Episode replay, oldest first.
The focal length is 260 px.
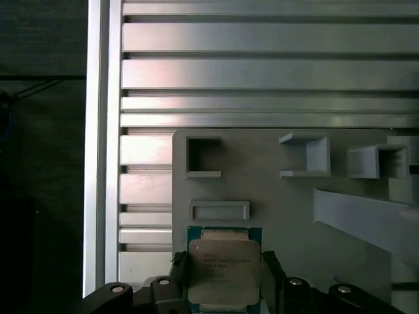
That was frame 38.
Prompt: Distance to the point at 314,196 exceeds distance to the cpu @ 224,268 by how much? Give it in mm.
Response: 106 mm

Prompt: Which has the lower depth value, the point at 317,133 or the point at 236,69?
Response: The point at 317,133

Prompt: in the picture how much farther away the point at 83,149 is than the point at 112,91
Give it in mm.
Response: 834 mm

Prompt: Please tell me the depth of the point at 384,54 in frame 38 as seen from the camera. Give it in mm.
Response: 272 mm

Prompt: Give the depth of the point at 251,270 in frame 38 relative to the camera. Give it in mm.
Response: 152 mm

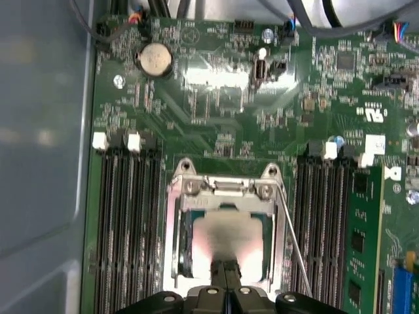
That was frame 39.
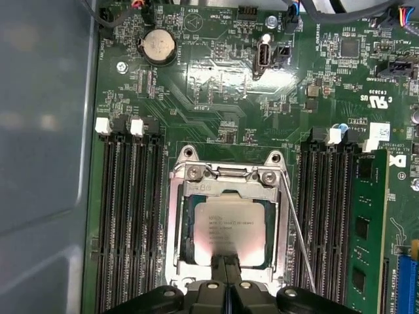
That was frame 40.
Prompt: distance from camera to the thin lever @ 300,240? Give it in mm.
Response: 163 mm

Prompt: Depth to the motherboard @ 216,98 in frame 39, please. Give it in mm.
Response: 168 mm

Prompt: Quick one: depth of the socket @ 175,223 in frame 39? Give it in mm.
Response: 165 mm

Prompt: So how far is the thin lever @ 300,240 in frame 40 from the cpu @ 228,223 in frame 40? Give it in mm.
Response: 49 mm

